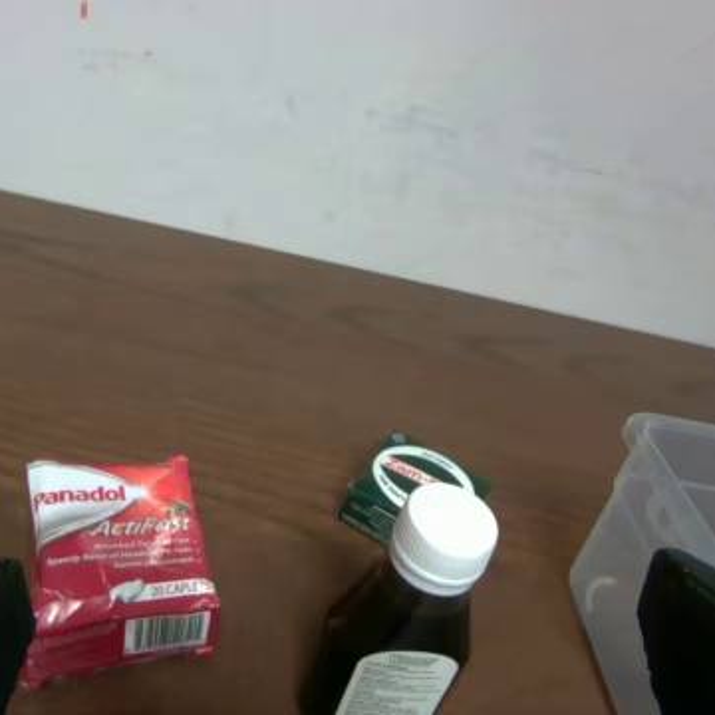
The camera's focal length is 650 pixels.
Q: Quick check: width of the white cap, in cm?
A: about 2.9 cm
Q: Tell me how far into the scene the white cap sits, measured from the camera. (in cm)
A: about 19.5 cm
